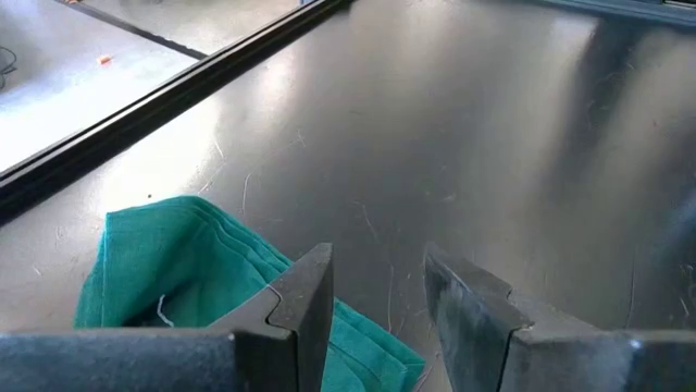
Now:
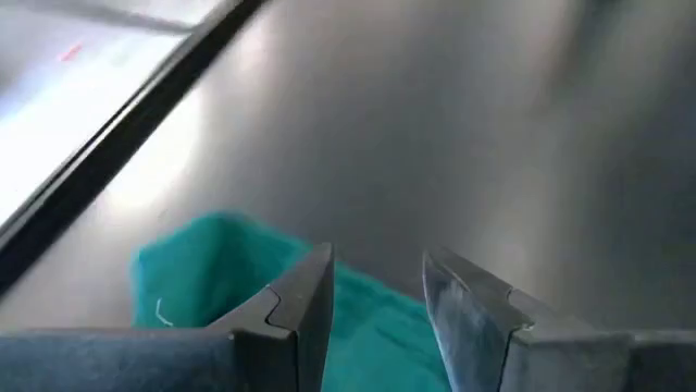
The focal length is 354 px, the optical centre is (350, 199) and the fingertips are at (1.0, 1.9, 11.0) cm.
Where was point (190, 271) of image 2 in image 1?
[153, 245]
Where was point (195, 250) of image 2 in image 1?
[161, 228]
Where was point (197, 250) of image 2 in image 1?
[163, 229]
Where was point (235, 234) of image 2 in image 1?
[204, 219]
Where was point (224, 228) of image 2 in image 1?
[195, 211]
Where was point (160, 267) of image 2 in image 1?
[124, 236]
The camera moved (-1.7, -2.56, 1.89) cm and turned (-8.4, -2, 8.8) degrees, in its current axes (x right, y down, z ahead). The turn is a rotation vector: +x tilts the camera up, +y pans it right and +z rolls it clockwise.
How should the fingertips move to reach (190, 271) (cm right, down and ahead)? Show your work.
In image 1: (153, 245)
Lens distortion: small
With the camera's turn undone = (153, 245) rotated by (8.4, 2, -8.8) degrees = (177, 220)
Parallax in y = 220 - 271 = -51 px
Pixels from centre = 220 - 199 = 21 px
Depth = (focal length · move down - pixels from centre · move ahead) / parallax = (354 · (-2.56) - 21 · 1.89) / (-51) = (-906.24 - 39.69) / (-51) = -945.93 / (-51) = 18.5 cm
Right of the camera = (x - centre x) · depth / focal length = (190 - 350) · 18.5 / 354 = -8.4 cm
Down from the camera = (y - centre y) · depth / focal length = (271 - 199) · 18.5 / 354 = 3.8 cm
From the fingertips = (right, down, depth) - fingertips = (-8.4, 3.8, 18.5) - (1.0, 1.9, 11.0) = (-9.4, 1.9, 7.5) cm
Between the fingers? no
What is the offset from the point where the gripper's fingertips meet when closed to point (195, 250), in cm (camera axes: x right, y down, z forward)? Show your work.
In image 1: (161, 228)
Lens distortion: small
With the camera's turn undone = (161, 228) rotated by (8.4, 2, -8.8) degrees = (180, 203)
Parallax in y = 203 - 250 = -47 px
Pixels from centre = 203 - 199 = 4 px
Depth = (focal length · move down - pixels from centre · move ahead) / parallax = (354 · (-2.56) - 4 · 1.89) / (-47) = (-906.24 - 7.56) / (-47) = -913.8 / (-47) = 19.4 cm
Right of the camera = (x - centre x) · depth / focal length = (195 - 350) · 19.4 / 354 = -8.5 cm
Down from the camera = (y - centre y) · depth / focal length = (250 - 199) · 19.4 / 354 = 2.8 cm
From the fingertips = (right, down, depth) - fingertips = (-8.5, 2.8, 19.4) - (1.0, 1.9, 11.0) = (-9.5, 0.9, 8.4) cm
Between the fingers? no
